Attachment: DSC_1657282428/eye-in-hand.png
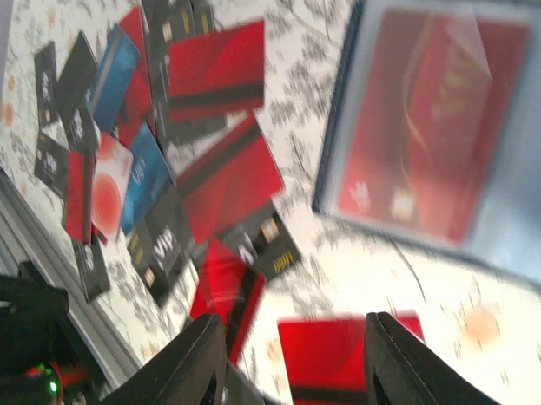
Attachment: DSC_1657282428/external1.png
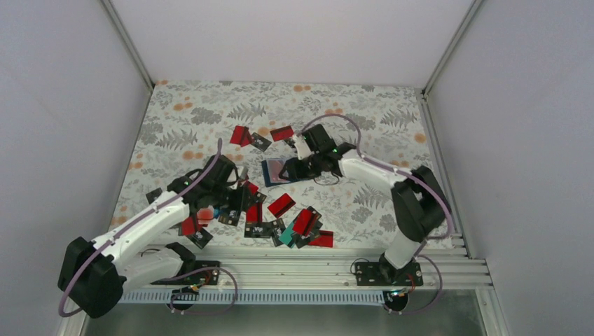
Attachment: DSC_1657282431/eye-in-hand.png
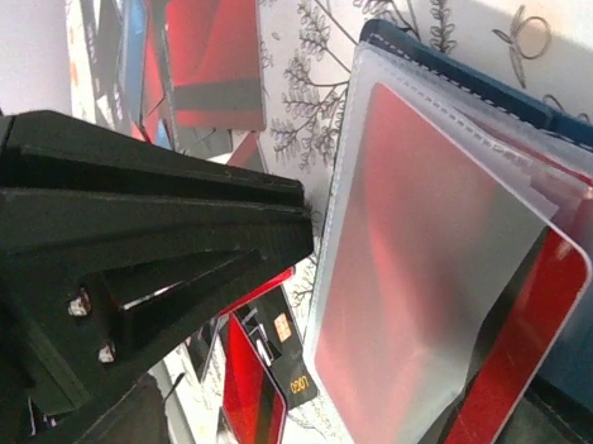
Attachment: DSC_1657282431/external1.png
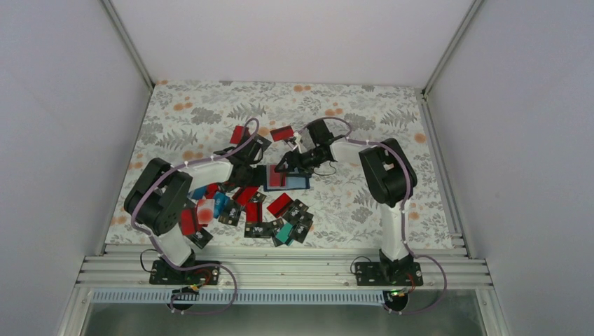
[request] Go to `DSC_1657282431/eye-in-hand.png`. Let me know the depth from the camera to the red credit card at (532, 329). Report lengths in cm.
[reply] About 8.0 cm from the camera.
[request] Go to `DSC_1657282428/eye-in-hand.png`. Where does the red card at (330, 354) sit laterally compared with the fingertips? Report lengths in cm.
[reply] About 1.7 cm to the right, I think.
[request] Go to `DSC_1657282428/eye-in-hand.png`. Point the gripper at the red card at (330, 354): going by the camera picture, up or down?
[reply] The gripper should go down.
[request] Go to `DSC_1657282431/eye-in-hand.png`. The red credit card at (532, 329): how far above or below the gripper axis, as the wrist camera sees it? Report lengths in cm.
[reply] Just 2.1 cm up.
